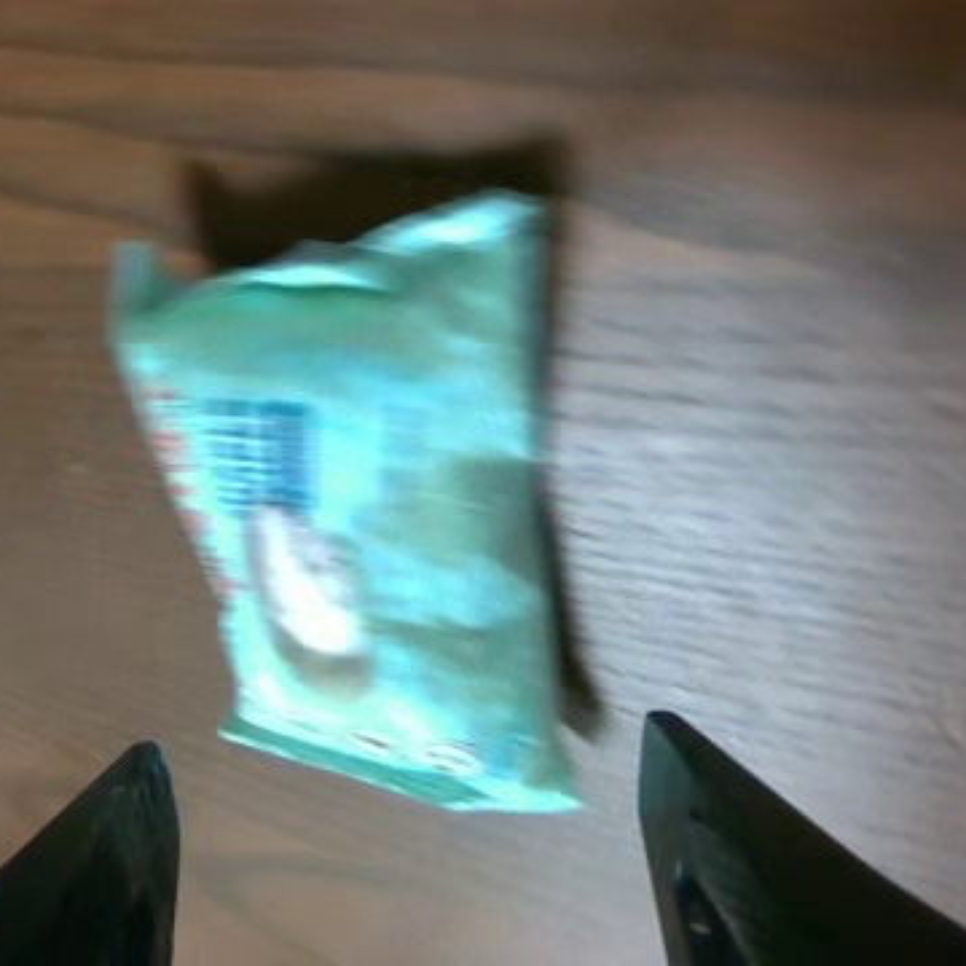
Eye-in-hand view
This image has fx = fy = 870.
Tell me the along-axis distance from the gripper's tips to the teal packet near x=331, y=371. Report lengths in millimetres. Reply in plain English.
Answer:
56 mm.
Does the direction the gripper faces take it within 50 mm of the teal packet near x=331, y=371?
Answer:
yes
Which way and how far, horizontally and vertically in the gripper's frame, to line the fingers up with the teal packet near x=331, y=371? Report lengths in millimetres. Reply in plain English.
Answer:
Move 8 mm to the left and 31 mm up.
